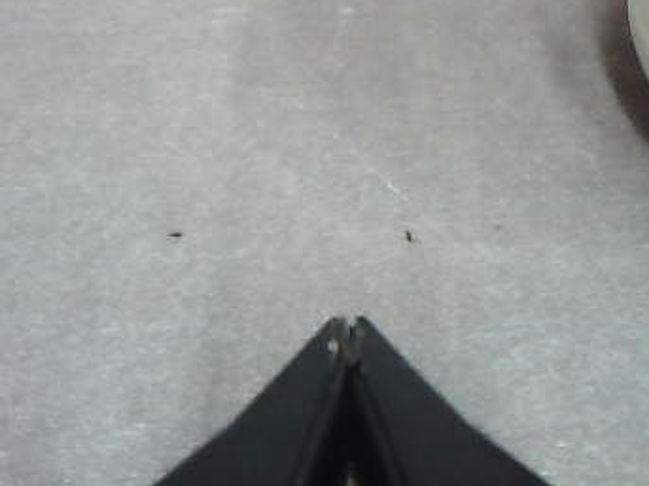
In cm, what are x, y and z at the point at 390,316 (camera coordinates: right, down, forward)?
(1.9, 2.1, 24.5)

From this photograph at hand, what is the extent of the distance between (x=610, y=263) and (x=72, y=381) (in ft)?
0.514

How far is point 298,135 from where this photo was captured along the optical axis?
0.302 m

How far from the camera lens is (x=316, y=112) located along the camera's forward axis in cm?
31.0

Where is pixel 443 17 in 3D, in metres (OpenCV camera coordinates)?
(0.050, -0.095, 0.355)

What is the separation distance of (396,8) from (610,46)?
90mm

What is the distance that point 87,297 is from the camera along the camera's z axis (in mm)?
250

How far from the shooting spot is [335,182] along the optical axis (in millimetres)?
284

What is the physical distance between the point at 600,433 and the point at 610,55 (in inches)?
6.86

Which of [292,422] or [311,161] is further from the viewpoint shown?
[311,161]

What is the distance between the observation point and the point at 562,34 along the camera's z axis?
34.5cm

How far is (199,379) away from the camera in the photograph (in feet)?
0.757

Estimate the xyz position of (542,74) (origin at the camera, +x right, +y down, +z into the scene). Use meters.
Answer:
(0.084, -0.065, 0.326)

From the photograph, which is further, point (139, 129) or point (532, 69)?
point (532, 69)

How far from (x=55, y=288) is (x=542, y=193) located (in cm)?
15.4

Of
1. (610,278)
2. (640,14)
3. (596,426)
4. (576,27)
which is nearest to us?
(596,426)

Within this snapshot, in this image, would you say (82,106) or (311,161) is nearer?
(311,161)

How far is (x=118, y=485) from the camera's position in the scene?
211 mm

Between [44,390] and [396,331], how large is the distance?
0.094m

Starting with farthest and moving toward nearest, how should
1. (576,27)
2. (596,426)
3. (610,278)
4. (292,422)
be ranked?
(576,27) > (610,278) > (596,426) > (292,422)

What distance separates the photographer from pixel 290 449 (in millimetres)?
92

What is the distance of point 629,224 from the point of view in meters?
0.269

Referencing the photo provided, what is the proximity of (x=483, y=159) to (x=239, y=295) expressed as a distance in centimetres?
9.9
